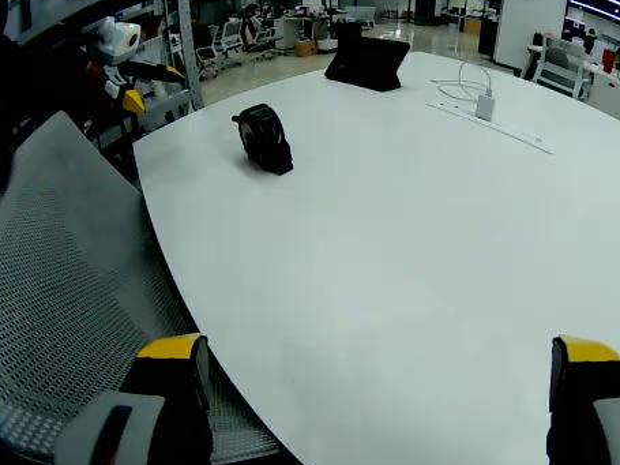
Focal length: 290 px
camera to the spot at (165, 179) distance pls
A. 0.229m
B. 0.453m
B

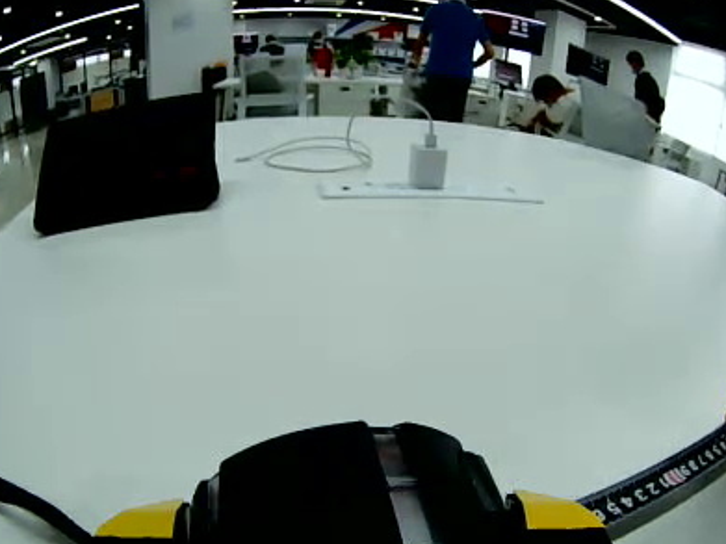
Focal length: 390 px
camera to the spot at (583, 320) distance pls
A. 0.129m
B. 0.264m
B

